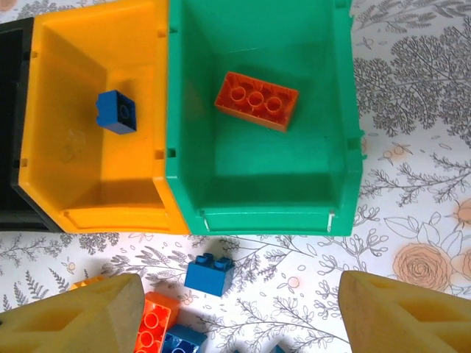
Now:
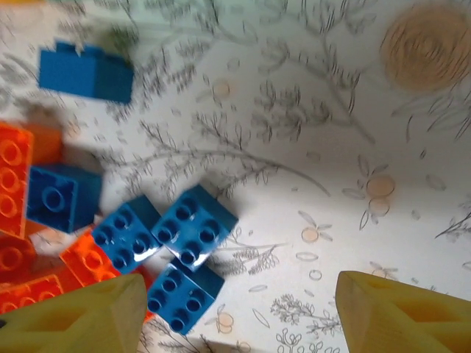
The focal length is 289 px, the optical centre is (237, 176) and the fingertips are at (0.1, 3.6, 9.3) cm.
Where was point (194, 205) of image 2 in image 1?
out of view
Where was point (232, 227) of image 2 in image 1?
out of view
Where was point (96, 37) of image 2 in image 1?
[210, 242]
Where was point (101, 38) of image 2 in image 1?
[214, 243]
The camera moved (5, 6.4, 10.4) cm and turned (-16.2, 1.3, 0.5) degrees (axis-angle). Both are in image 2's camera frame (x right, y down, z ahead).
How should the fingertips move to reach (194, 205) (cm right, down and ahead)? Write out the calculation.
In image 1: out of view, so can't triangulate
Depth by eye ≈ 14.3 cm
Right of the camera = (x − centre x) × depth / focal length = (194 − 237) × 14.3 / 289 = -2.1 cm
Down from the camera = (y − centre y) × depth / focal length = (205 − 176) × 14.3 / 289 = 1.4 cm
From the fingertips = (right, down, depth) − fingertips = (-2.1, 1.4, 14.3) − (0.1, 3.6, 9.3) = (-2.2, -2.2, 5.0) cm
Between the fingers? no
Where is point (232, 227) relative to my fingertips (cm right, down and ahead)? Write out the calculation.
In image 1: out of view, so can't triangulate
Depth by eye ≈ 14.7 cm
Right of the camera = (x − centre x) × depth / focal length = (232 − 237) × 14.7 / 289 = -0.3 cm
Down from the camera = (y − centre y) × depth / focal length = (227 − 176) × 14.7 / 289 = 2.6 cm
From the fingertips = (right, down, depth) − fingertips = (-0.3, 2.6, 14.7) − (0.1, 3.6, 9.3) = (-0.4, -1.0, 5.4) cm
Between the fingers? no
